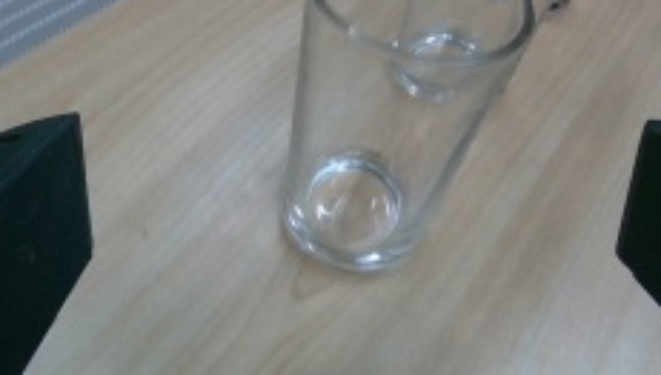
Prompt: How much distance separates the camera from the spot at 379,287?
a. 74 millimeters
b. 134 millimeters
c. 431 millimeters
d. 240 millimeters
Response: d.

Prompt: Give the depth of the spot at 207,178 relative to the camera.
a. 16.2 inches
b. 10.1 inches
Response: b.

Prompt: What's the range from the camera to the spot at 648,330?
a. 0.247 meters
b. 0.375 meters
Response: a.

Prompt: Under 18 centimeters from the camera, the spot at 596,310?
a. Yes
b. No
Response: b.

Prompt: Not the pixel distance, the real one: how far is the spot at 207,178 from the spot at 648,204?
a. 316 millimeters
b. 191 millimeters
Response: b.

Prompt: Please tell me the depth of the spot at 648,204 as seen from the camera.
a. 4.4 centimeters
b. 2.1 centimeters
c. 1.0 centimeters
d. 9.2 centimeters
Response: d.

